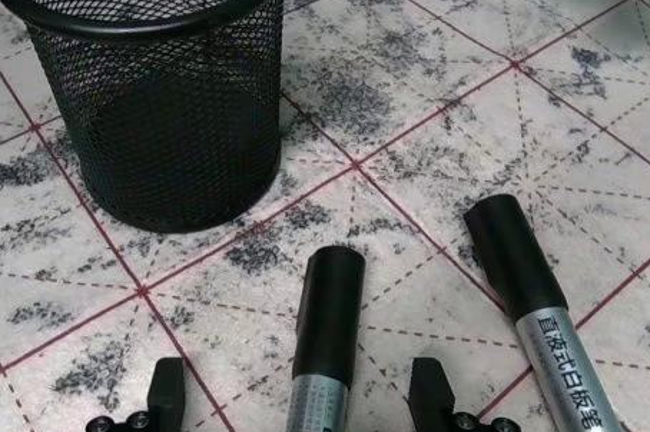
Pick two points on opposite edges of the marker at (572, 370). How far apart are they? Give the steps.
Actual span ≈ 1.6 cm
Opposite edges: (541, 385), (591, 363)
Span in the image = √((591 - 541)² + (385 - 363)²) = 55 px
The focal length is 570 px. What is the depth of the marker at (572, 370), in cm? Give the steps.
Depth = focal length × actual span / span in the image = 570 × 1.6 / 55 = 16.6 cm
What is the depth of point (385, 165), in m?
0.238
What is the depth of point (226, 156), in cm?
19.6
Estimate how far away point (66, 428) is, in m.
0.174
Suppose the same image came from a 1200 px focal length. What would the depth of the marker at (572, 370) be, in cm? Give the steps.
Depth = focal length × actual span / span in the image = 1200 × 1.6 / 55 = 34.9 cm
